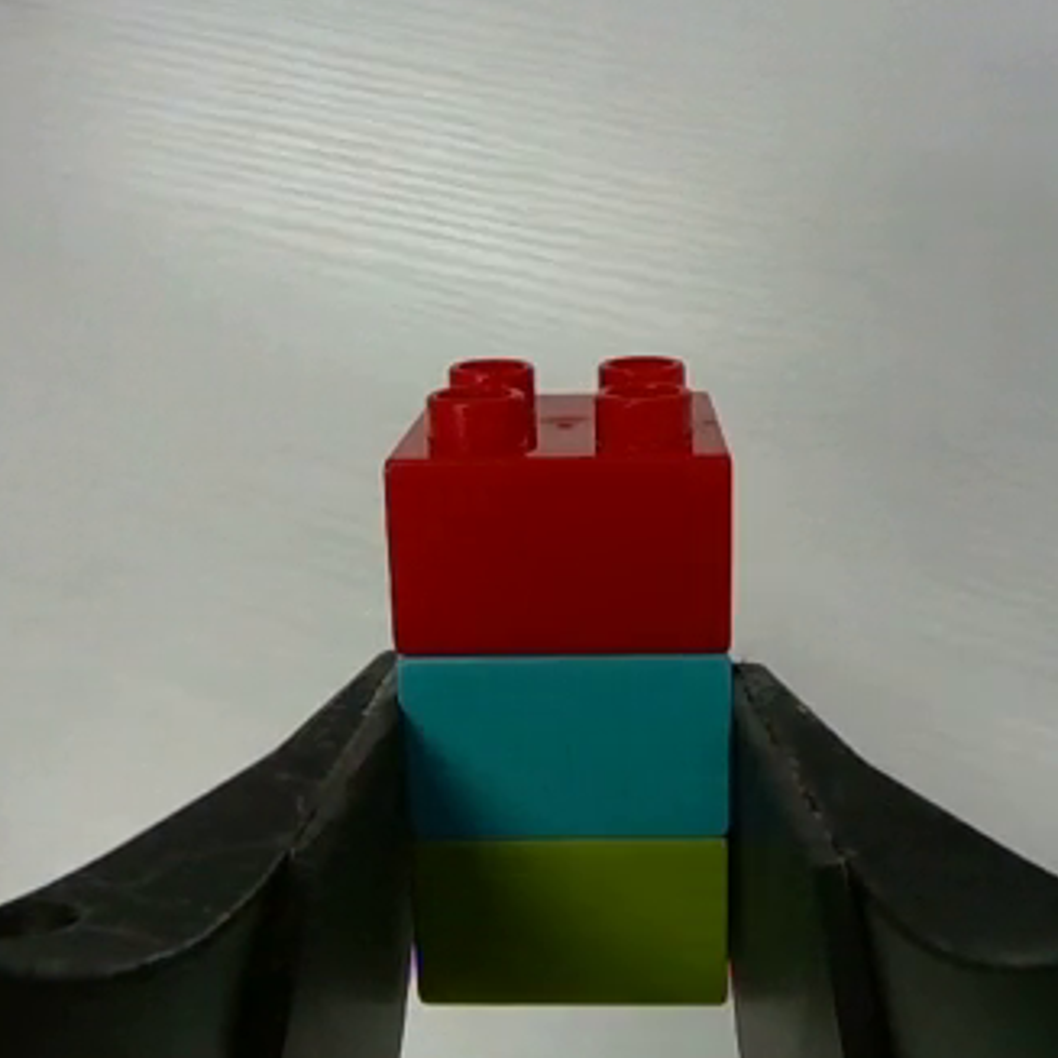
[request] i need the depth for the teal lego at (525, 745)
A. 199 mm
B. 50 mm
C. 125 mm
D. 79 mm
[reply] C
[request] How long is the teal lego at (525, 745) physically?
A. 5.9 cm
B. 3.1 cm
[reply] B
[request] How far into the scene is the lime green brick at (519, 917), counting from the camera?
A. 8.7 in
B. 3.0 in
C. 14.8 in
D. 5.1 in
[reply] D
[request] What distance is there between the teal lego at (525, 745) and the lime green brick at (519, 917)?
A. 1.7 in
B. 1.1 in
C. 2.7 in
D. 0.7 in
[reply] D
